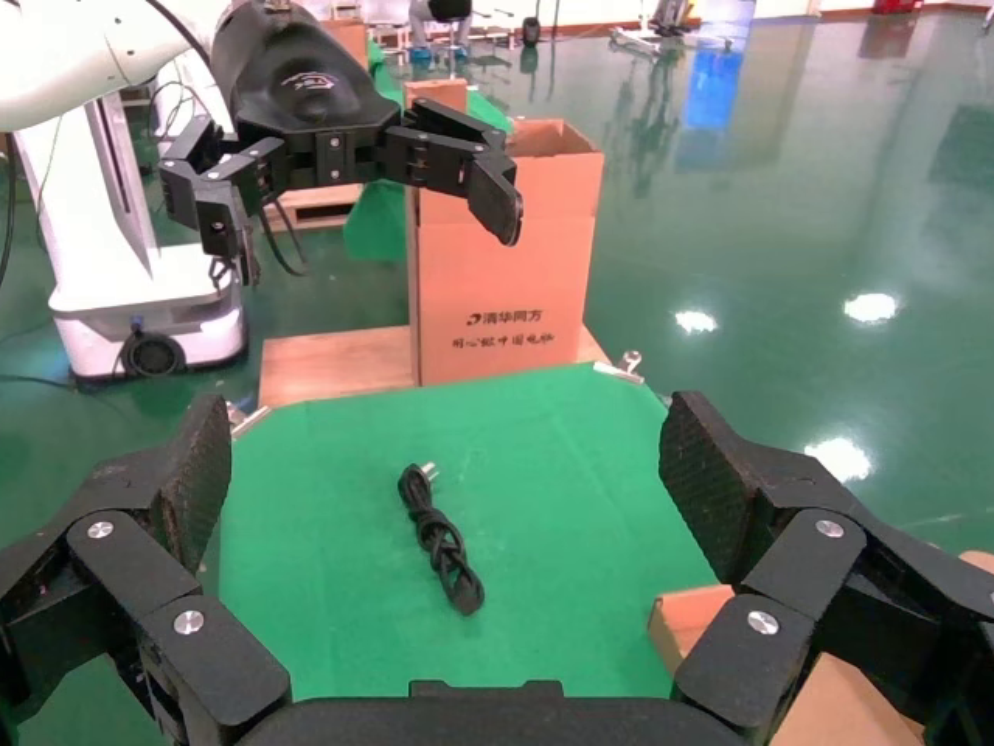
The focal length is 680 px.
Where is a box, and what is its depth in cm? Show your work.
Location: (496, 294)
Opposite edges: (408, 254), (590, 249)
Size in pixels = sqrt((590 - 408)^2 + (254 - 249)^2) = 182 px
Real size ≈ 40.0 cm
Depth = focal length * real size / size in pixels = 680 * 40.0 / 182 = 149.5 cm
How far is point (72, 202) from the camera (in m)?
2.007
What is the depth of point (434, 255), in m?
1.505
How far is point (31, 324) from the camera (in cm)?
262.9
